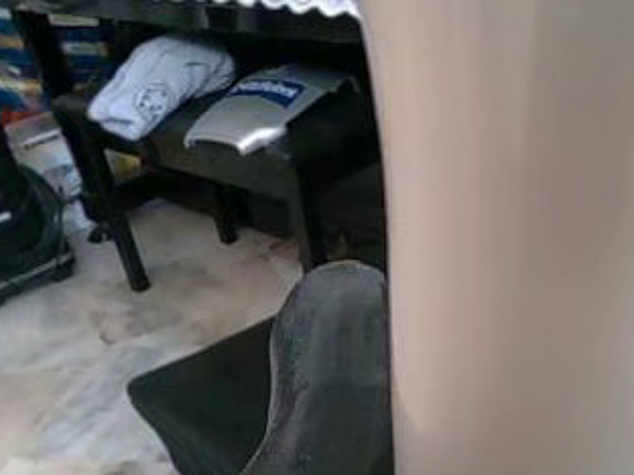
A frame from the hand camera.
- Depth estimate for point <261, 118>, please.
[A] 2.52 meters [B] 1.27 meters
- [B] 1.27 meters
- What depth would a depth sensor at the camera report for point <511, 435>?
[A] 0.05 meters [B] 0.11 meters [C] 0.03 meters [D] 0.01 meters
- [A] 0.05 meters
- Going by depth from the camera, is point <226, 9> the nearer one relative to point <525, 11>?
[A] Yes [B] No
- [B] No
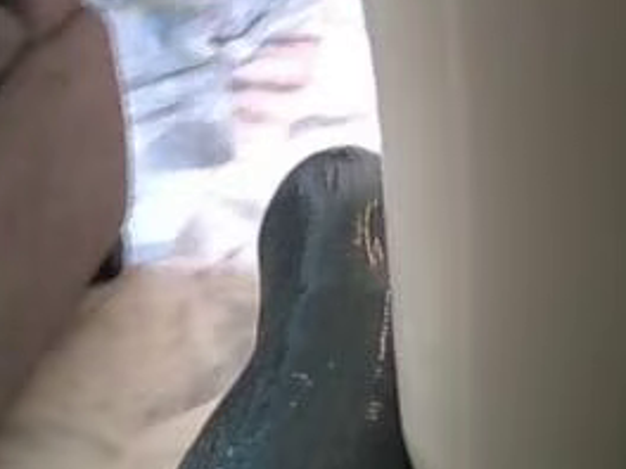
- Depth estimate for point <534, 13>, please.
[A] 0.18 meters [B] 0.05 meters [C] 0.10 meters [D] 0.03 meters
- [B] 0.05 meters
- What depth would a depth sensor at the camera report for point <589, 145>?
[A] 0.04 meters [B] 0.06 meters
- [B] 0.06 meters
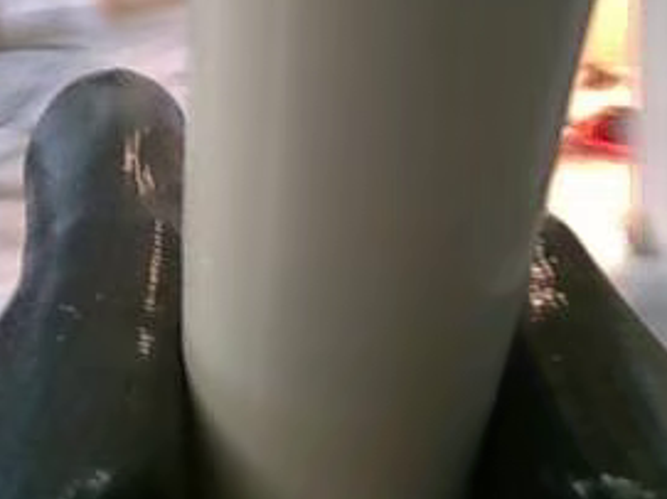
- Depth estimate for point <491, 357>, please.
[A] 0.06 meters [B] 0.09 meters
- [A] 0.06 meters
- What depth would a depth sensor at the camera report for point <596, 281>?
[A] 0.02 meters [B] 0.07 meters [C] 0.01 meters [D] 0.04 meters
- [B] 0.07 meters
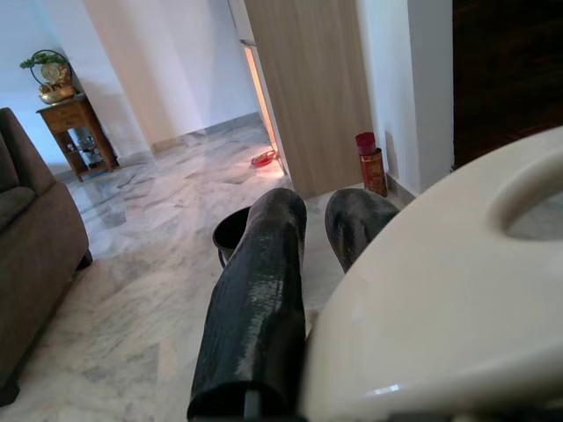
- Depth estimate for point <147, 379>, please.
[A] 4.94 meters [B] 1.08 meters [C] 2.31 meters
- [B] 1.08 meters
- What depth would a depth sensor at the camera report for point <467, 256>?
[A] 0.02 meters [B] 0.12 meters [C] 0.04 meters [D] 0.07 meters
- [D] 0.07 meters
